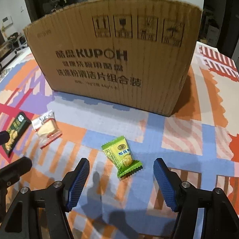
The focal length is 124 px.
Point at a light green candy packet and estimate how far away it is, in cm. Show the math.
Pixel: (122, 157)
Endpoints: (113, 140), (131, 172)
Apparent size = sqrt((131 - 113)^2 + (172 - 140)^2) = 37 px
Actual size ≈ 4.3 cm
Depth = focal length * actual size / apparent size = 124 * 4.3 / 37 = 14.4 cm
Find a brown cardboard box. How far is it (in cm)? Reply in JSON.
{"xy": [116, 55], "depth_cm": 11.2}
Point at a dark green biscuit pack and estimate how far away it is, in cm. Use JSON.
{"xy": [17, 132], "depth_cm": 16.7}
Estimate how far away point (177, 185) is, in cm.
7.5
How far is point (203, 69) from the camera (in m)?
0.240
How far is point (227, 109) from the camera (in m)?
0.174
